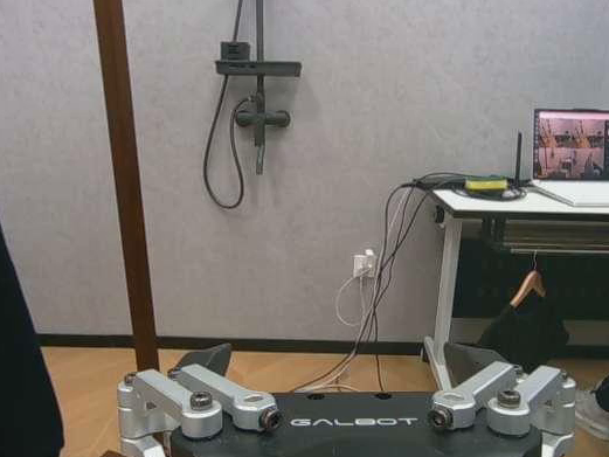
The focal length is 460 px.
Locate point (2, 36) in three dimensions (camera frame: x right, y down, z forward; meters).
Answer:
(-1.045, -0.664, 1.633)

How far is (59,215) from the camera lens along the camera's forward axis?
1790 millimetres

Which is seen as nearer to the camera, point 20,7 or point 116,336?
point 20,7

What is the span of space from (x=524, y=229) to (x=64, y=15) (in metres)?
1.651

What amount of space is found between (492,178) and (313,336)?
93.4 centimetres

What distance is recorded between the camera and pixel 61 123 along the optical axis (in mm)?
1699

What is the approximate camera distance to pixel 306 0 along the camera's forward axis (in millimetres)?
1563

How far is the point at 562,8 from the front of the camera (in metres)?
1.535

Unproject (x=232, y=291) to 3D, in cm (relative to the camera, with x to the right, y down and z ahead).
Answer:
(-28.9, 25.4, 184.1)

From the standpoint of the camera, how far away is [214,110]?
1662 mm

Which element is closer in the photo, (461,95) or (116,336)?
(461,95)

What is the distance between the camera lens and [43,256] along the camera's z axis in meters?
1.838

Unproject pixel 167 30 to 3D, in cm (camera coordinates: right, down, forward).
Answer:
(-46.7, -67.4, 160.2)

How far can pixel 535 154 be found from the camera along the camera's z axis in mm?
1457

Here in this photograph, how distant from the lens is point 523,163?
164.3 centimetres

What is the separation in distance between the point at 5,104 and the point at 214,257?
929 millimetres

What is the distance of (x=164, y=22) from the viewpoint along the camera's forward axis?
1.596m

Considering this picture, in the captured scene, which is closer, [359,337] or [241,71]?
[241,71]

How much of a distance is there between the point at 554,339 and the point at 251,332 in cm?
111.4

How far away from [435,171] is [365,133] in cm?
29.4

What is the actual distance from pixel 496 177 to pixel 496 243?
0.250 meters
